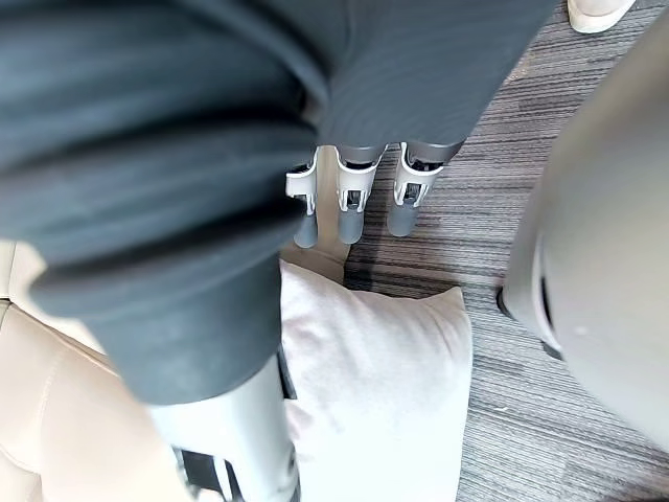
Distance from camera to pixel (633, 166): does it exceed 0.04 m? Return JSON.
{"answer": true}
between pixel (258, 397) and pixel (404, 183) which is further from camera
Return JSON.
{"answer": "pixel (404, 183)"}
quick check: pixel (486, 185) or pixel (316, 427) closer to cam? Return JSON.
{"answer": "pixel (316, 427)"}
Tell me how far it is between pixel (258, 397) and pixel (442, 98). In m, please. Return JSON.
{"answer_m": 0.08}
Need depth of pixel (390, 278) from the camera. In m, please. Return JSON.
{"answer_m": 0.63}
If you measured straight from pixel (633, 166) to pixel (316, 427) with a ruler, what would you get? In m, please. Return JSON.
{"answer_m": 0.33}
